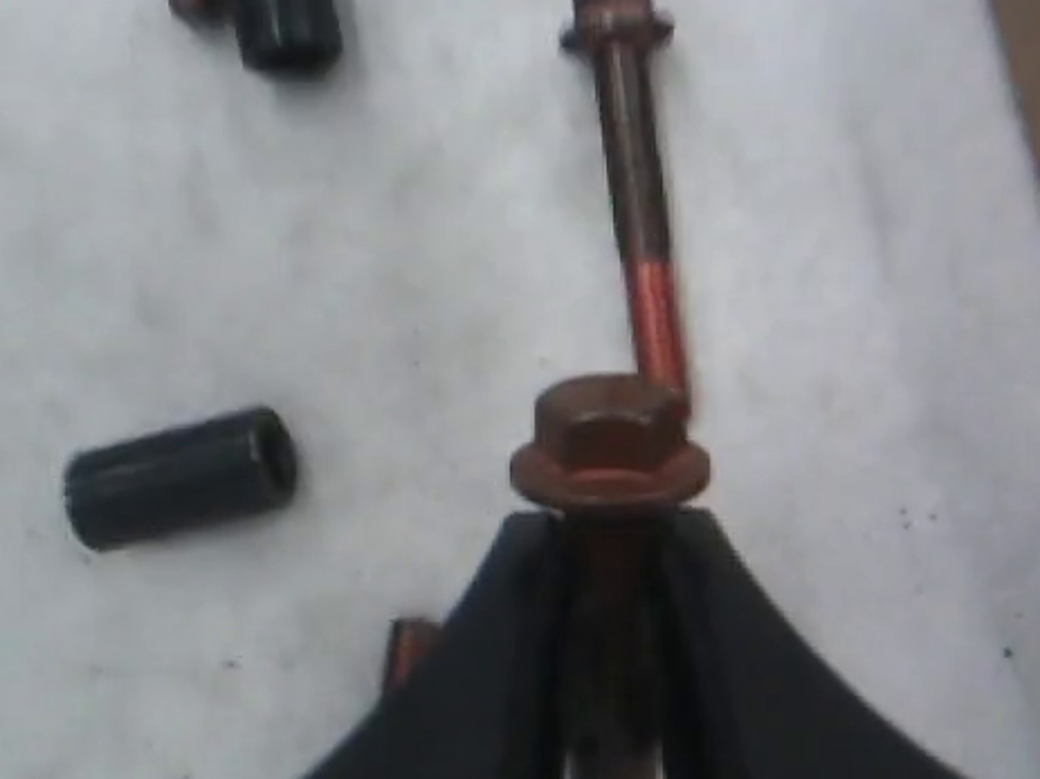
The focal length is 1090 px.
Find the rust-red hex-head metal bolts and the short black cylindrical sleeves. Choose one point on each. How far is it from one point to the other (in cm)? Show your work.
Rust-red hex-head metal bolts: pixel (639, 178), depth ≈ 19.1 cm
Short black cylindrical sleeves: pixel (178, 477), depth ≈ 18.9 cm
Offset across the image ≈ 9.4 cm
Depth offset = 19.1 - 18.9 = 0.2 cm
Total distance = √(offset across the image² + depth offset²) = √(9.4² + 0.2²) = 9.4 cm
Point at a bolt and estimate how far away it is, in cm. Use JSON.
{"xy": [612, 450], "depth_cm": 10.2}
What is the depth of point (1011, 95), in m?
0.194
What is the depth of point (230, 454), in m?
0.189
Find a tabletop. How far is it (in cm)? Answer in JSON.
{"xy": [335, 248], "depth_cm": 20.5}
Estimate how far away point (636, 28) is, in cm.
18.8
